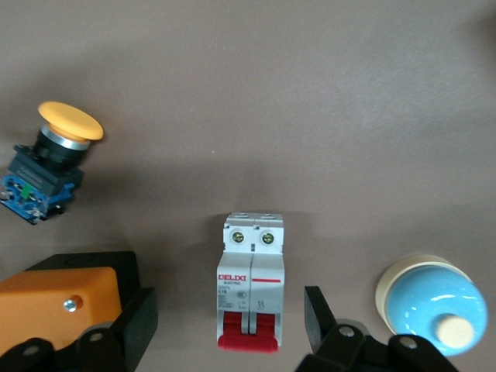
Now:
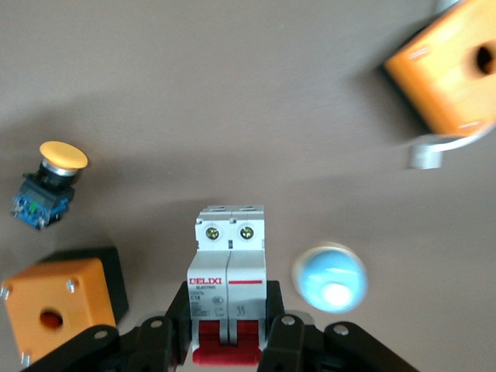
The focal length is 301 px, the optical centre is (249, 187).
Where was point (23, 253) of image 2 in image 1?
[12, 256]
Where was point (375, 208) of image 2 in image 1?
[492, 209]
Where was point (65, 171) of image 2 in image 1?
[72, 143]
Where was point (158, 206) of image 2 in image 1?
[194, 198]
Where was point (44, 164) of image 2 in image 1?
[44, 132]
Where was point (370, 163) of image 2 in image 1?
[489, 147]
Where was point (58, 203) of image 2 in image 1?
[60, 188]
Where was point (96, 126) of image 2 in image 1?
[117, 88]
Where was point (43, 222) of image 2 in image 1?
[38, 213]
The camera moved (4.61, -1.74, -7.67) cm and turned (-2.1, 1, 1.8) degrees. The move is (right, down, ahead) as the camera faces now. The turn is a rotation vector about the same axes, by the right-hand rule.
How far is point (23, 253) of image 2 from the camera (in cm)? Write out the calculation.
In image 1: (12, 256)
Lens distortion: small
With the camera's turn undone = (12, 256) rotated by (2.1, -1, -1.8) degrees = (8, 253)
Parallax in x = 8 - 23 = -15 px
Pixels from centre = 8 - 249 = -241 px
Depth = (focal length × move right - pixels from centre × move ahead) / parallax = (301 × 4.61 - (-241) × (-7.67)) / (-15) = (1387.61 - 1848.47) / (-15) = -460.86 / (-15) = 30.7 cm
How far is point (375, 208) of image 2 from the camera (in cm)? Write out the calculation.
In image 1: (492, 209)
Lens distortion: small
With the camera's turn undone = (492, 209) rotated by (2.1, -1, -1.8) degrees = (483, 190)
Parallax in x = 483 - 375 = 108 px
Pixels from centre = 483 - 249 = 234 px
Depth = (focal length × move right - pixels from centre × move ahead) / parallax = (301 × 4.61 - 234 × (-7.67)) / 108 = (1387.61 - (-1794.78)) / 108 = 3182.39 / 108 = 29.5 cm
